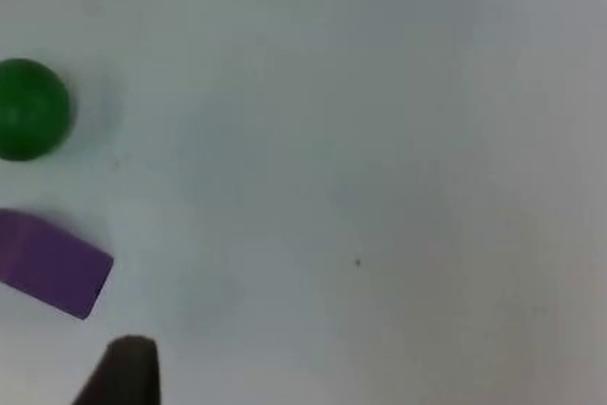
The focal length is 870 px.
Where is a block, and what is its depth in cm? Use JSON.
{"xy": [23, 252], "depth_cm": 35.5}
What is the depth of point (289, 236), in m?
0.371
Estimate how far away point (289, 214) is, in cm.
37.4
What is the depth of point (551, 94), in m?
0.380
